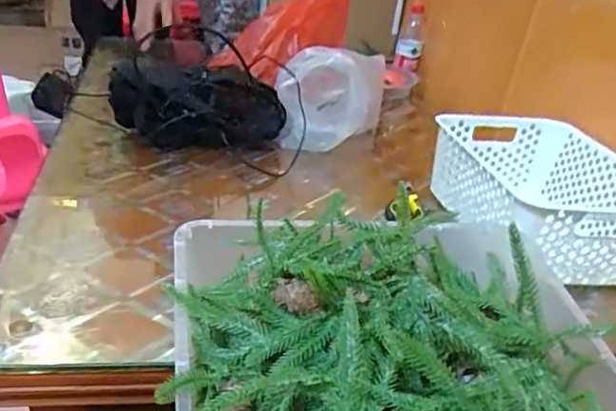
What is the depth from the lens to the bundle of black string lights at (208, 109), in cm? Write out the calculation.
Opposite edges: (108, 100), (287, 116)
Physical span across the line of sight ≈ 30.6 cm
Span in the image = sqrt((287 - 108)^2 + (116 - 100)^2) = 180 px
Focal length ≈ 580 px
Distance from the camera = focal length * physical span / span in the image = 580 * 30.6 / 180 = 98.6 cm
